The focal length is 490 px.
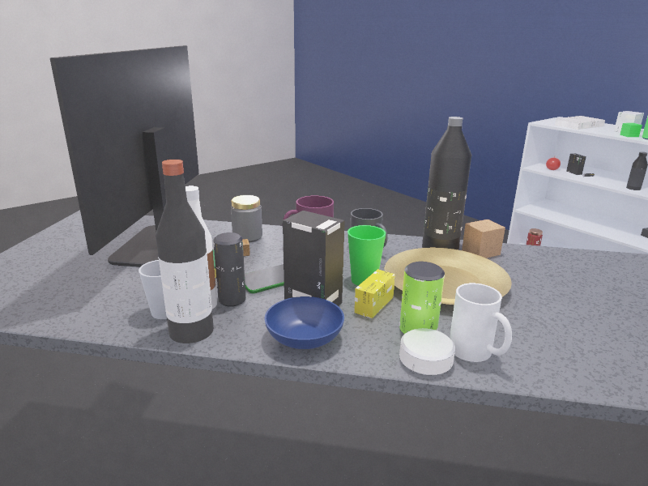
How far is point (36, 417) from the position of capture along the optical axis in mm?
1705

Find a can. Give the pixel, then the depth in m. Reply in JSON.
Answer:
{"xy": [427, 351], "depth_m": 0.754}

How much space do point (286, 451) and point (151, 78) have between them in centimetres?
118.0

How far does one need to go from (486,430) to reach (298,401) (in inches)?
26.02

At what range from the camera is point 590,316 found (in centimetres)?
92.0

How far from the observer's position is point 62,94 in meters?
0.78

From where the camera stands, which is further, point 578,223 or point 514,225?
point 514,225

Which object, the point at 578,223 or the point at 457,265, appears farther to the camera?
the point at 578,223

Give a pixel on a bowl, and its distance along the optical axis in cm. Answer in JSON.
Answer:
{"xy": [304, 321], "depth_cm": 88.0}

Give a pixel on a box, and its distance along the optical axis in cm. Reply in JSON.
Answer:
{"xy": [374, 293], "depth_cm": 88.3}

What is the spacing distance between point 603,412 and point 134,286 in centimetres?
85.6

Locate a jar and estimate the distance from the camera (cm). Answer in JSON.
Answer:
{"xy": [247, 217], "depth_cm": 117.9}

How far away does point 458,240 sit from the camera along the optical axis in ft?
3.79

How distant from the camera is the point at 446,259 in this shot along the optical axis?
1.11 meters

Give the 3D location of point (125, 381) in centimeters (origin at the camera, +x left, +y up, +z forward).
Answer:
(76.1, -53.2, 188.0)

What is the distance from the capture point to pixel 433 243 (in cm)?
115.4

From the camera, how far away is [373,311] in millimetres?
900

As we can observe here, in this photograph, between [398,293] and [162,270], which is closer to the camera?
[162,270]

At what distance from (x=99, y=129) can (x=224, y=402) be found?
1193 mm

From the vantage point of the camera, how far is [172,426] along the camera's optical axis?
1.68 m

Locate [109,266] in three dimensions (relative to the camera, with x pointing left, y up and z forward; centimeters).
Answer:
(47.3, -5.1, 108.4)
